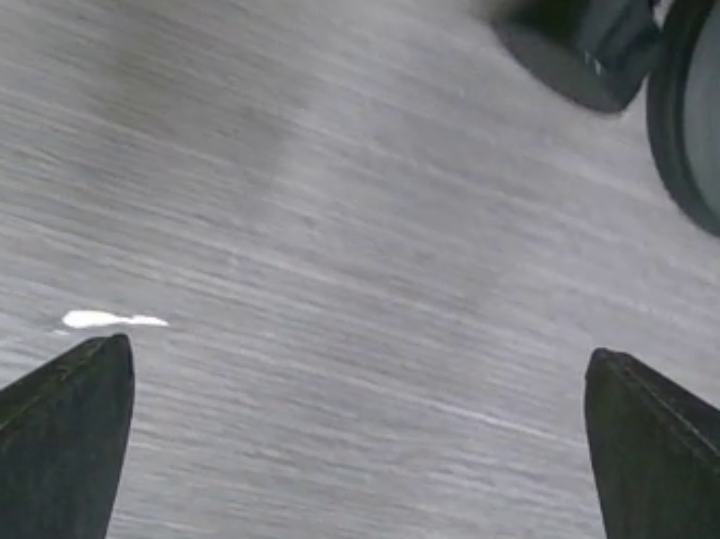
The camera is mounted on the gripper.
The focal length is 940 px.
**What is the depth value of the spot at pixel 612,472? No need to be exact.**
~133 millimetres.

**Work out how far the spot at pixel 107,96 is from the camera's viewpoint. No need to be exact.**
~244 millimetres.

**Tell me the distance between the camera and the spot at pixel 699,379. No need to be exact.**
~324 millimetres.

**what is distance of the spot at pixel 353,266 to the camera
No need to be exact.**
~276 millimetres.

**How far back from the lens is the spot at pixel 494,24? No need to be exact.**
~264 millimetres.

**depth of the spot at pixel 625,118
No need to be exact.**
~288 millimetres.

